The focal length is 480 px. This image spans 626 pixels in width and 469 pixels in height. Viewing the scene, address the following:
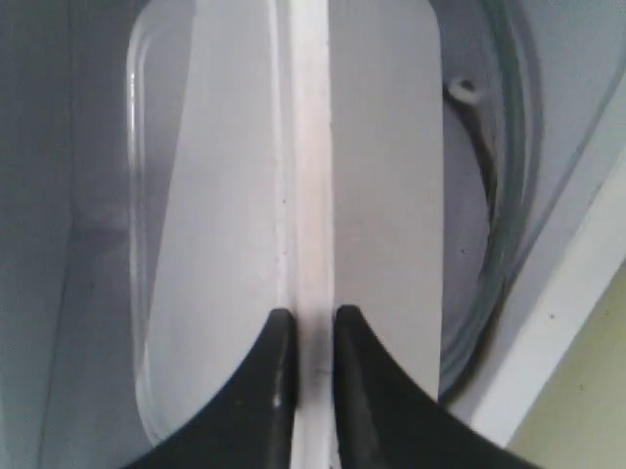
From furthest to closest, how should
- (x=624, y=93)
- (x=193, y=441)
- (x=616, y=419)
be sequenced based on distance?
(x=616, y=419), (x=624, y=93), (x=193, y=441)

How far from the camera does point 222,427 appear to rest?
69mm

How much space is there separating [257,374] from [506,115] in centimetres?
15.4

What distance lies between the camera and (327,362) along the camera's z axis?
0.356 feet

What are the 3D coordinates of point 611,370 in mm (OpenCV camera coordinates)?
(122, 64, 198)

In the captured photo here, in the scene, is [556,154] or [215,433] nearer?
[215,433]

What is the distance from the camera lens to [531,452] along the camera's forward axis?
0.762ft

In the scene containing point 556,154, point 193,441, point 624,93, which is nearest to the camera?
point 193,441

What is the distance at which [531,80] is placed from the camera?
0.182 metres

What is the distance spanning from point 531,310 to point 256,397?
14.3 centimetres

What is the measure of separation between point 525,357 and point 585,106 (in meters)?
0.104

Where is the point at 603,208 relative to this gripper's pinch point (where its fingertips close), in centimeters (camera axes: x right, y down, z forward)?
(9.8, -3.4, 4.3)

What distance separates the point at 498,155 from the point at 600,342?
0.295 ft

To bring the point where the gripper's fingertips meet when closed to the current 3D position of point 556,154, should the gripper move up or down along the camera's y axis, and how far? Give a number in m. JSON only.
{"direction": "up", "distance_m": 0.053}

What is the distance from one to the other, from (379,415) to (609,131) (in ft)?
0.416

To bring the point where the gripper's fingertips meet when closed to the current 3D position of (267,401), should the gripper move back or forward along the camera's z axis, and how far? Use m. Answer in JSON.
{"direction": "back", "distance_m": 0.043}

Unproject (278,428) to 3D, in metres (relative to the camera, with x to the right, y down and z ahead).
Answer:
(-0.006, 0.037, 0.084)

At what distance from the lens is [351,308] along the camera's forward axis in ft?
0.378

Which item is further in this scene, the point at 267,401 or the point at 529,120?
the point at 529,120

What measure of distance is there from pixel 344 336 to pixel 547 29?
0.143 m

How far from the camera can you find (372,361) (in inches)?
3.50

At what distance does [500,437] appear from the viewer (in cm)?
22.3

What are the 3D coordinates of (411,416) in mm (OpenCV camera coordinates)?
(15, 30, 71)

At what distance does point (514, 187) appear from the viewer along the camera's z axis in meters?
0.187

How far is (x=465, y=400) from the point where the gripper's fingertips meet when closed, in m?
0.124

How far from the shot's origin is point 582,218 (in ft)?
0.538

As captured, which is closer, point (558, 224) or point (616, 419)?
point (558, 224)
